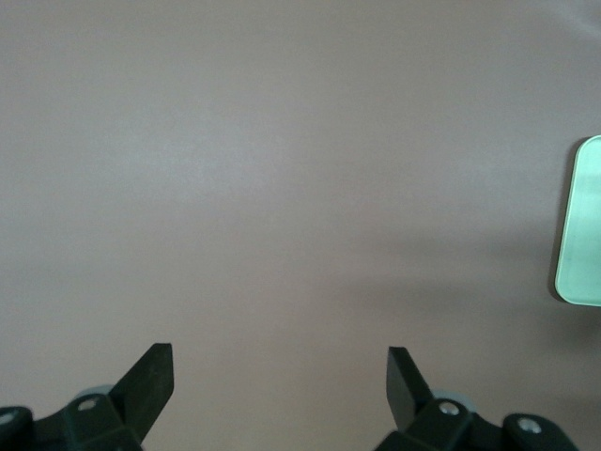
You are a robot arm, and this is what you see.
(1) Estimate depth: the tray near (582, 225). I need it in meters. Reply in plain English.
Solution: In camera coordinates, the tray near (582, 225) has a depth of 0.571 m.
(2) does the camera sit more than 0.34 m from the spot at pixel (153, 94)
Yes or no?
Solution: yes
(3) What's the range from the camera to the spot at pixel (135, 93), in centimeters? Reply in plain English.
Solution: The spot at pixel (135, 93) is at a depth of 58.3 cm.
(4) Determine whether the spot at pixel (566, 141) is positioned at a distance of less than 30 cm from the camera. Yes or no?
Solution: no
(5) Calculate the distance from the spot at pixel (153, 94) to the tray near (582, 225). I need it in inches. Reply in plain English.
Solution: The distance of the spot at pixel (153, 94) from the tray near (582, 225) is about 28.2 in.
